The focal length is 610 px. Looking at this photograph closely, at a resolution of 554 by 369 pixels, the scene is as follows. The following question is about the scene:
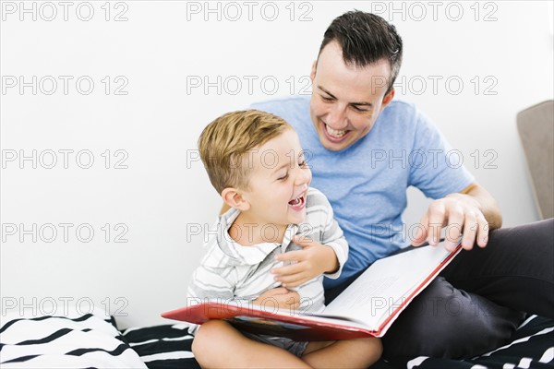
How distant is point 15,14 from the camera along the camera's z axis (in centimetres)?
156

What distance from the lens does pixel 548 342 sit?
1.14 meters

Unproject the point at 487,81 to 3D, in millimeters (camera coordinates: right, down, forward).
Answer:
(647, -317, 1865)

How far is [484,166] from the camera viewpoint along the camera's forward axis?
1898mm

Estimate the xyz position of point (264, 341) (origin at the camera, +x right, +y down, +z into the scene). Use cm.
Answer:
(-2, 31, 119)

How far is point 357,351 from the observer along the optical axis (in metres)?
1.12

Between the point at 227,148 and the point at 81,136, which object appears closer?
the point at 227,148

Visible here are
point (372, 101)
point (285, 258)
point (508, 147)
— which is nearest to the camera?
point (285, 258)

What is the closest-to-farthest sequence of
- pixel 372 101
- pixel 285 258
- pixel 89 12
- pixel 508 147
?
pixel 285 258
pixel 372 101
pixel 89 12
pixel 508 147

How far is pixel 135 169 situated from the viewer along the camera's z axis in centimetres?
164

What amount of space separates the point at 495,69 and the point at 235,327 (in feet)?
3.97

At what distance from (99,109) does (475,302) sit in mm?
1051

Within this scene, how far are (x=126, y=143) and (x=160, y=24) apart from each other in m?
0.33

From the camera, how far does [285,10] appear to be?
1703 mm

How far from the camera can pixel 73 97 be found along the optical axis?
62.9 inches

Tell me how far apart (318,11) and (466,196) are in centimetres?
71

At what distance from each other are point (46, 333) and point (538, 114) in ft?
4.68

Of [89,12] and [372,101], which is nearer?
[372,101]

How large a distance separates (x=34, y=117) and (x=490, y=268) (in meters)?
1.19

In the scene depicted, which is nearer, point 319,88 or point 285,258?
point 285,258

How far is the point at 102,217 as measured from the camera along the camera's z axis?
5.37ft

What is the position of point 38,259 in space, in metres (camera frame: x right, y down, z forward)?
(-0.64, 0.20, 1.63)

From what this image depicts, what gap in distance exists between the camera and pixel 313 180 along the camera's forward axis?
1476mm
